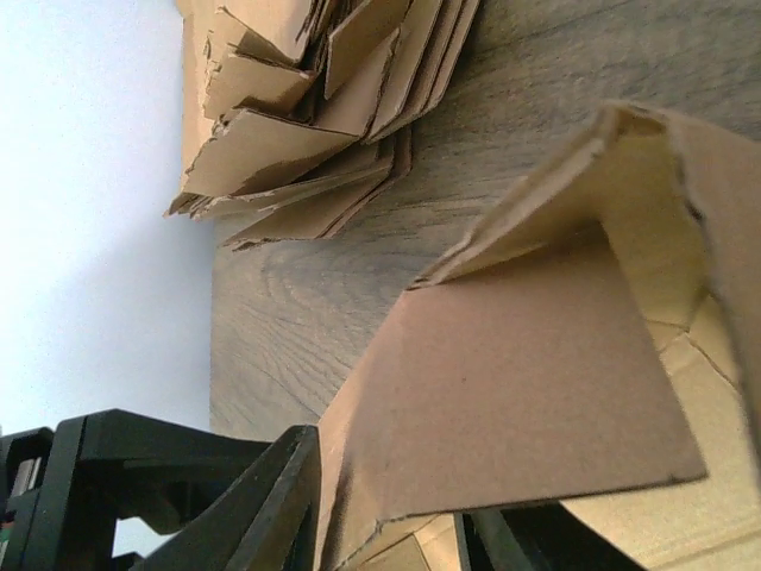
Gripper-view vertical move to the cardboard at (376,18):
Up.
Vertical TCP aim correction toward the paper box at (572,357) (wrist cam):
Up.
forward reach from the fingertips to the cardboard at (376,18):
17 centimeters.
the paper box at (572,357) left or right of hand:
Right.
